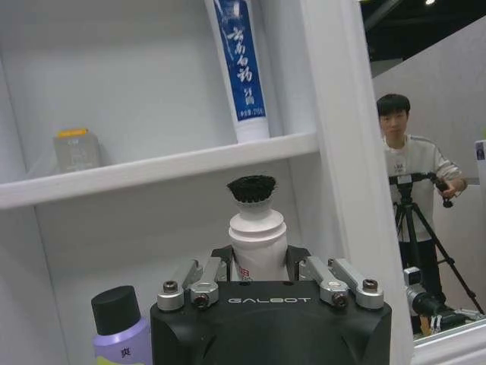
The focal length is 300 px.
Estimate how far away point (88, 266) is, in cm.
30.4
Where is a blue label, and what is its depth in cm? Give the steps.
Position in the image: (241, 69)
Opposite edges: (226, 60), (254, 56)
Apparent span = √((254 - 226)² + (60 - 56)²) = 28 px
Physical span ≈ 2.6 cm
Depth = focal length × physical span / apparent span = 300 × 2.6 / 28 = 27.9 cm
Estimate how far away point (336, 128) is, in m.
0.225
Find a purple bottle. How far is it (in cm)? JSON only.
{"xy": [121, 334], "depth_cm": 23.0}
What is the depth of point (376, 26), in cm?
369.8
